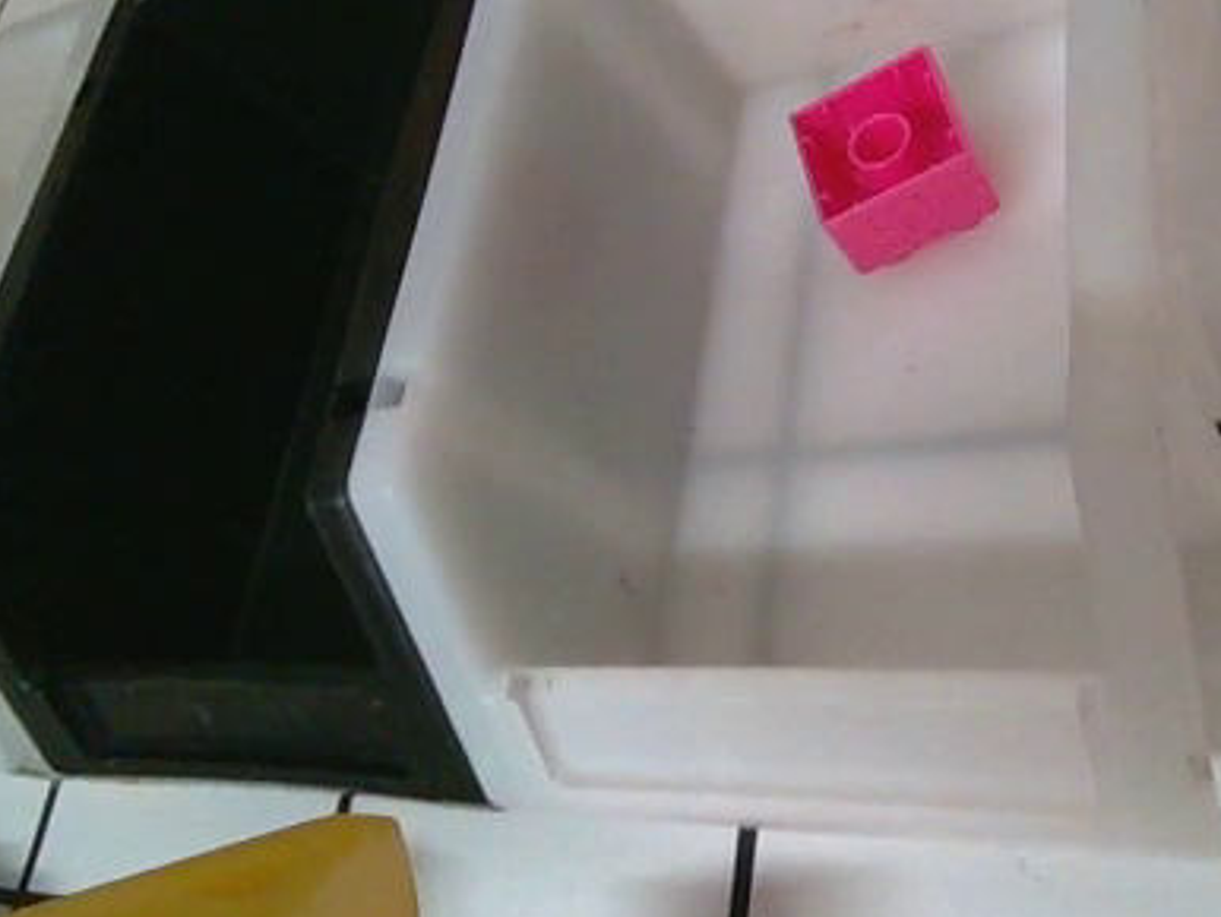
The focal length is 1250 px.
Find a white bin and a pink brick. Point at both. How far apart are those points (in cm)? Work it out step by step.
White bin: at (751, 529), depth ≈ 24.9 cm
Pink brick: at (899, 181), depth ≈ 24.5 cm
Offset in the image plane ≈ 7.4 cm
Depth offset = 24.9 - 24.5 = 0.4 cm
Straight-line distance = √(offset in the image plane² + depth offset²) = √(7.4² + 0.4²) = 7.4 cm
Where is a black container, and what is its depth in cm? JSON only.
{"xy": [134, 529], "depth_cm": 27.7}
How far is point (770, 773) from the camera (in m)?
0.189
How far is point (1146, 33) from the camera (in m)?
0.164
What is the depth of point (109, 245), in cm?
27.8
